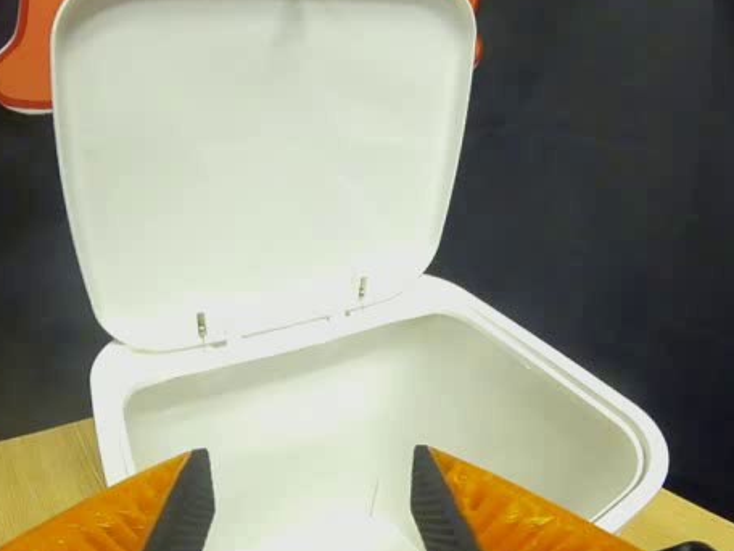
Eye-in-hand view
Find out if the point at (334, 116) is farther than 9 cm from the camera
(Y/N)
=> Y
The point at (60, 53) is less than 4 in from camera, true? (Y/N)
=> N
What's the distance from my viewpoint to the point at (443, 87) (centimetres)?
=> 25.4 cm
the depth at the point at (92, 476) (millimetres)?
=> 403 mm
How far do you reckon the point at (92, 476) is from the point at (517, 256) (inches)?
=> 22.4 in
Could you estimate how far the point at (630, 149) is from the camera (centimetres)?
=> 52.0 cm
